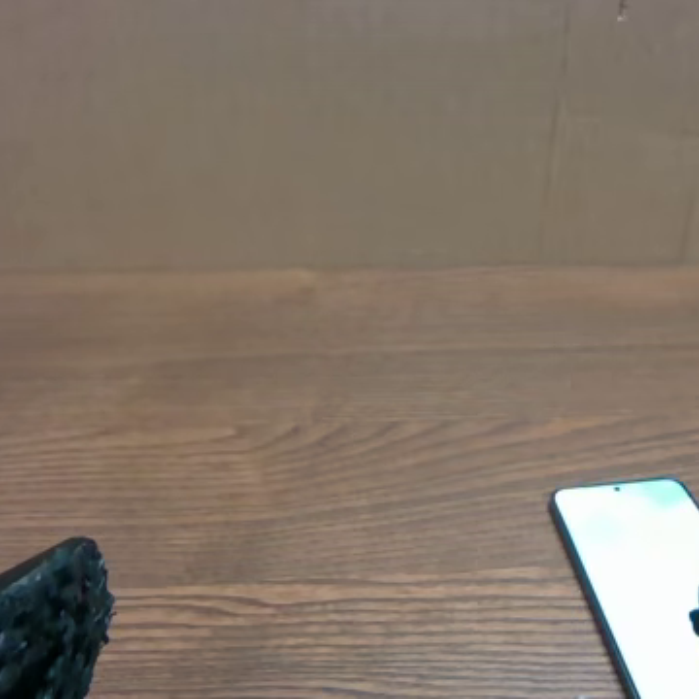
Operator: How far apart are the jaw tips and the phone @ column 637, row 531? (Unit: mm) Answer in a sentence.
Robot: The gap between the jaw tips and the phone @ column 637, row 531 is about 251 mm.
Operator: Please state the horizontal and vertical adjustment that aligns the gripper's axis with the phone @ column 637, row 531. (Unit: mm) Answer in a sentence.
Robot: The in-plane displacement from the gripper axis to the phone @ column 637, row 531 amounts to 110 mm right and 146 mm down.
